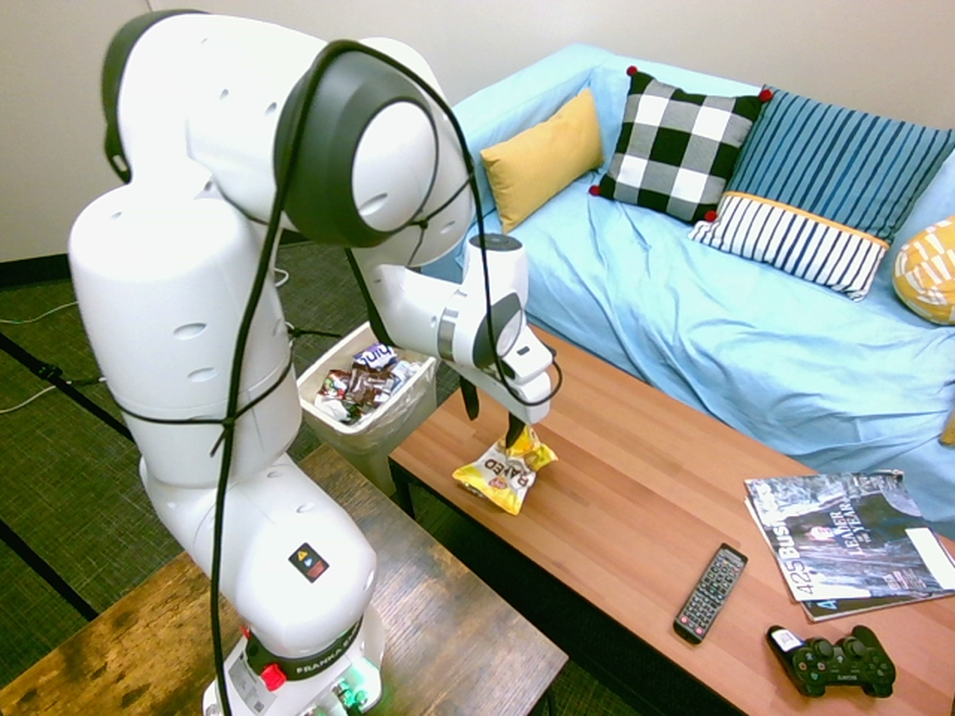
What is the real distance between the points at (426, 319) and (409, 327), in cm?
2.5
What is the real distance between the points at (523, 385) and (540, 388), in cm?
2.9
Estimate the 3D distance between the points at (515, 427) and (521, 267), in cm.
26.4
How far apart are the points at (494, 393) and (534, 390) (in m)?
0.090
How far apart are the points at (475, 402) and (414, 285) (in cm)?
29.9
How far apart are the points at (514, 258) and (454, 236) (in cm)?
22.2
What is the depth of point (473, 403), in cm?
95.5
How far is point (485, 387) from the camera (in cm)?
88.6
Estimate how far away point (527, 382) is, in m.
0.798
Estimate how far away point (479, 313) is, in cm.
68.0
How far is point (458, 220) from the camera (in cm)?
50.0
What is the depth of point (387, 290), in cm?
67.0
